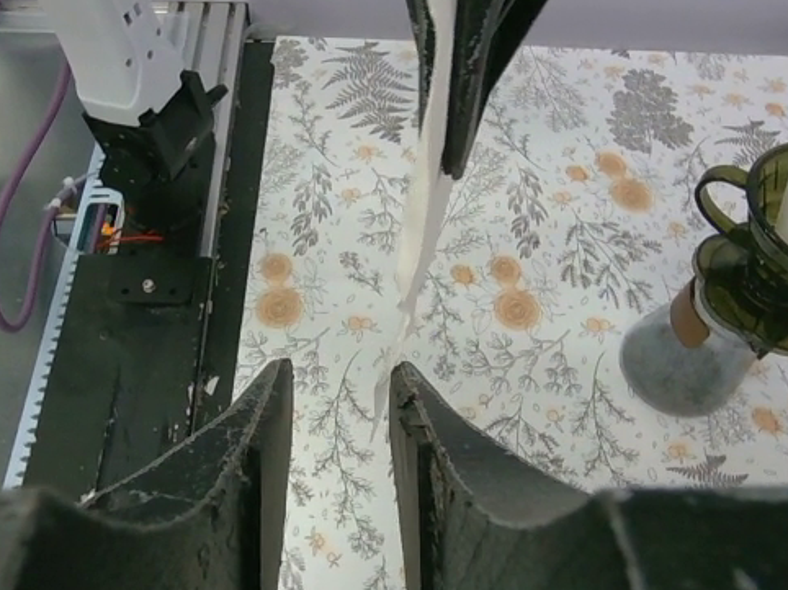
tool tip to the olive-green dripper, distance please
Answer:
13.8 inches
